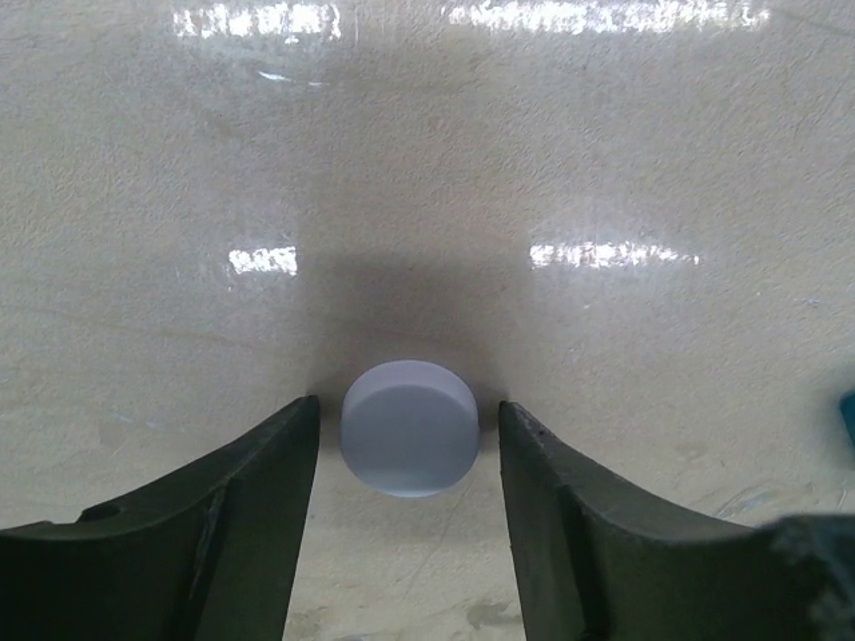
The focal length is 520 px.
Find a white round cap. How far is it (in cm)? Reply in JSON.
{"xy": [410, 434], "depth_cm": 13.7}
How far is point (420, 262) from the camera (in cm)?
13.4
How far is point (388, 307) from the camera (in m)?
0.139
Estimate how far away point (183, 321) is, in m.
0.139
